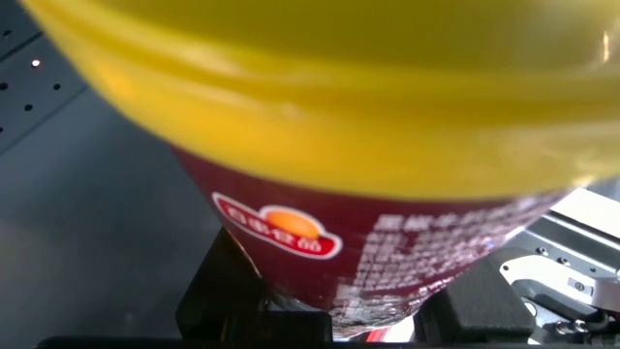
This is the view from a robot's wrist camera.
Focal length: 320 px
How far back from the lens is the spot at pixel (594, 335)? 347mm
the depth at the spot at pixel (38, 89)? 234mm
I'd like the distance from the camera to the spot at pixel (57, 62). 237mm
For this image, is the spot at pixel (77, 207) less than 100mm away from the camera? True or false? false
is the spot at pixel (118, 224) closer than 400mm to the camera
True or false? true
